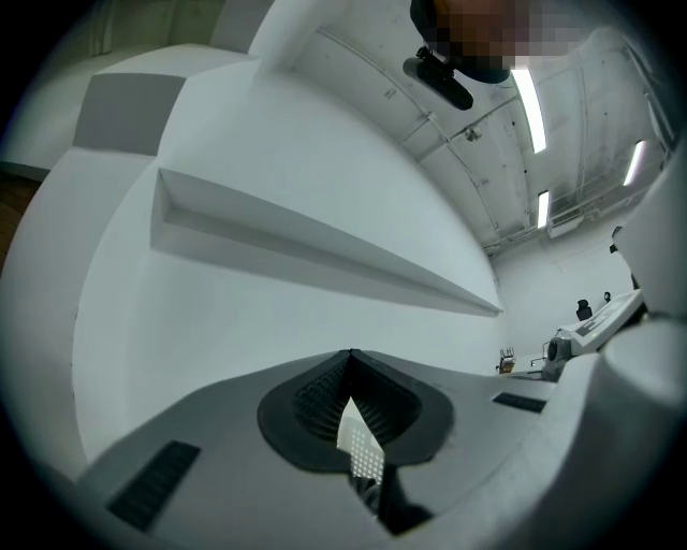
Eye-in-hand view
- The white wall located at (215, 323) further away than the long ledge located at (322, 251)? Answer yes or no.
- no
- So how far away from us is pixel (476, 219) in this picture?
- I'd estimate 238.2cm.
- Estimate the distance between the camera and pixel (279, 297).
- Roughly 46.2cm from the viewpoint.
